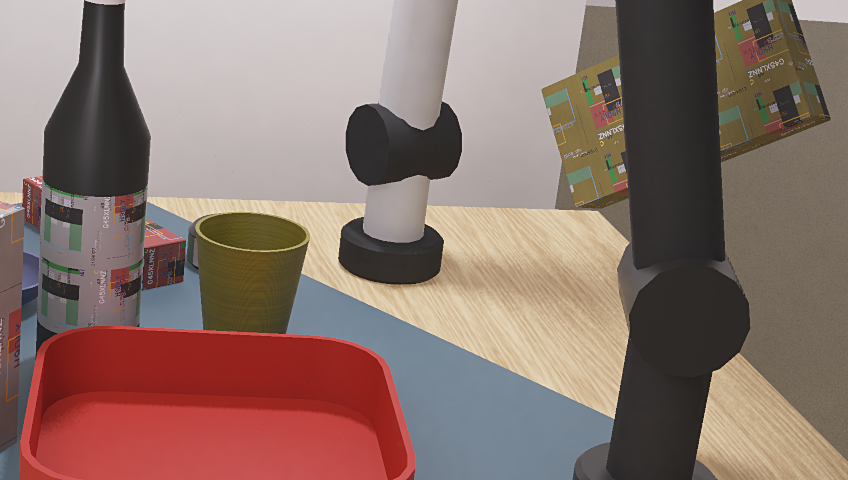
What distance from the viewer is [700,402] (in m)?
1.049

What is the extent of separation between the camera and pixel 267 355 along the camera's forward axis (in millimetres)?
1189

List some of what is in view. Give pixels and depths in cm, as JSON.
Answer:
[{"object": "cup", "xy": [249, 275], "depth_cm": 123.3}]

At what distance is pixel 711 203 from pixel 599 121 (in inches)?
7.19

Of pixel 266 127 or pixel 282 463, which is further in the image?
pixel 266 127

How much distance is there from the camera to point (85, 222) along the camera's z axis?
3.755 feet

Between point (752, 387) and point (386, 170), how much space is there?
367mm

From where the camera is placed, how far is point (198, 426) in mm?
1145

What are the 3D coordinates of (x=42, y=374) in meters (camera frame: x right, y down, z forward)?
(-0.261, 0.092, 1.097)

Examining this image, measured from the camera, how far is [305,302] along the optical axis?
1.394 m

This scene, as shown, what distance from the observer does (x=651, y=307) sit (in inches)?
39.55

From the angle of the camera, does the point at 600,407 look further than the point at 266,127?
No

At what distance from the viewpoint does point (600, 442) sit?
120.3 centimetres

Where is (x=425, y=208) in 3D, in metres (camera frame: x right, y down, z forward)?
(0.001, -0.029, 1.475)

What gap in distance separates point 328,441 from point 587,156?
27.9 cm

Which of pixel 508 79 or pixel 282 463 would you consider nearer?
pixel 282 463

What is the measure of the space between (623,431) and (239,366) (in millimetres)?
300

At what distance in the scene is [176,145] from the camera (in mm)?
1762
